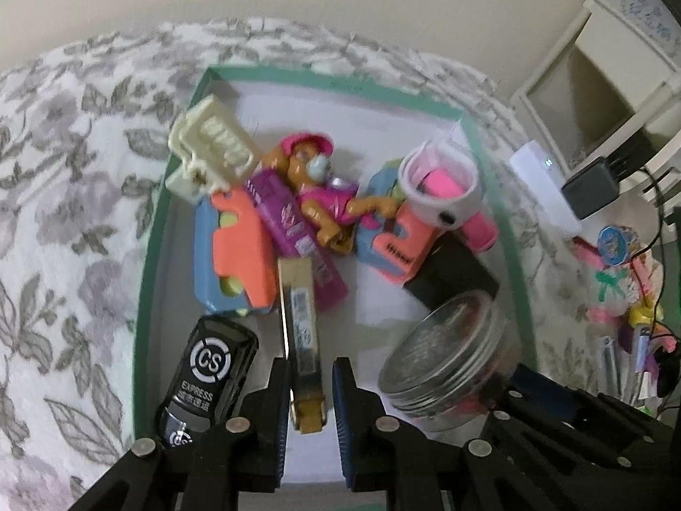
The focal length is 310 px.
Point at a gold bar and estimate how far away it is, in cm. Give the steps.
Pixel: (302, 325)
Edge pixels: (287, 347), (318, 344)
Size in the image = sqrt((318 - 287)**2 + (347 - 344)**2) = 31 px
Actual size ~ 1.4 cm
Distance = focal length * actual size / size in the image = 310 * 1.4 / 31 = 14.0 cm
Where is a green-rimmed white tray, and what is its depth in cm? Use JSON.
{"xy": [146, 296], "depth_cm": 13.0}
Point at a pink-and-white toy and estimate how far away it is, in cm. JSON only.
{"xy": [439, 181], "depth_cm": 16.9}
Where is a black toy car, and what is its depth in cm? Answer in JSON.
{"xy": [210, 370], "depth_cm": 12.1}
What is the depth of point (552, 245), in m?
0.24
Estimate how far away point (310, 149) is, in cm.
16.1
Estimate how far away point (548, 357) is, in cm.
19.4
